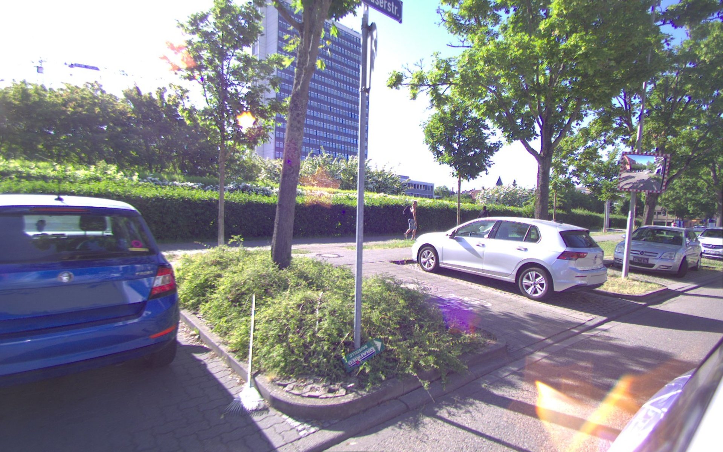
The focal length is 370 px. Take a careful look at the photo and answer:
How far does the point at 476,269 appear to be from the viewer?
804cm

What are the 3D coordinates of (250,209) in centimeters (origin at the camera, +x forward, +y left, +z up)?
(1361, 384, 44)

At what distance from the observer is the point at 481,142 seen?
1493 centimetres

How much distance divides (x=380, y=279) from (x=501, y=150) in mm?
10171

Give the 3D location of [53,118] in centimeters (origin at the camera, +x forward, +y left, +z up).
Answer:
(1889, 1534, 503)

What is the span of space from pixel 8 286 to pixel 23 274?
3.8 inches

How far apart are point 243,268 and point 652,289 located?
8704 mm

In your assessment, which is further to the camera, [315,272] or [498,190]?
[498,190]

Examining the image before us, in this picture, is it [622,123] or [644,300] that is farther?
[622,123]

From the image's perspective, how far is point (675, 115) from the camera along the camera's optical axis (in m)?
15.9

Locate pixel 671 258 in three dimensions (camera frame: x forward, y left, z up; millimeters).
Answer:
(10939, -9226, -1041)

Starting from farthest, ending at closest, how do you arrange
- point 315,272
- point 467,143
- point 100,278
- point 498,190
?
point 498,190, point 467,143, point 315,272, point 100,278

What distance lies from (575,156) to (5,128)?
31.1 meters

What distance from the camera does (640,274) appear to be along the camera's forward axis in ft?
35.9

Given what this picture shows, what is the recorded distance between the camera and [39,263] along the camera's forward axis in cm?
251

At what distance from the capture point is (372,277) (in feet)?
25.5

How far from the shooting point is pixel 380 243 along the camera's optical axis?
13423 millimetres

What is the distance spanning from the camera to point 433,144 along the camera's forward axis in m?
16.9

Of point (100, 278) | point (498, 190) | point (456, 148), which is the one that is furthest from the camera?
point (498, 190)

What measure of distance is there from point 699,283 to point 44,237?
1377cm

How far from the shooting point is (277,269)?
489cm

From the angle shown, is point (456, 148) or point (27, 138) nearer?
point (456, 148)

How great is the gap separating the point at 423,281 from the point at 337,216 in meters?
8.92
